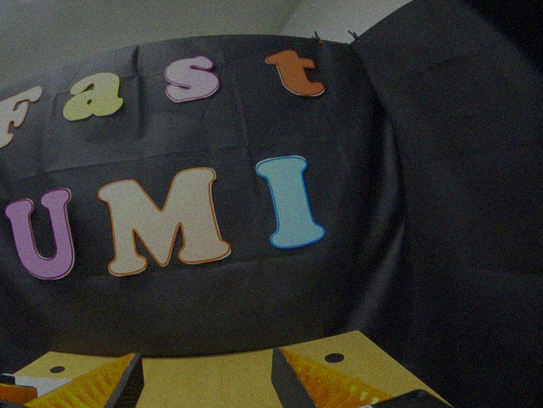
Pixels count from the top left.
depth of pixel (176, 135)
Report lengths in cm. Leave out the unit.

81.0

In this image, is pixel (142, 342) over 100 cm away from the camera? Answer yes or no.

no

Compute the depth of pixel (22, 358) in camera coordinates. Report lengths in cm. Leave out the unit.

49.5

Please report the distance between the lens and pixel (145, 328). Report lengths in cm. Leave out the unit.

66.0

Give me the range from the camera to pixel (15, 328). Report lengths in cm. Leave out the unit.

51.5

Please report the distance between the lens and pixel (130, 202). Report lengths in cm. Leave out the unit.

71.2

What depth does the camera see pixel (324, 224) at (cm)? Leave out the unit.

83.2

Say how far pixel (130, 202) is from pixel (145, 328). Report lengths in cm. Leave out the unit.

45.1

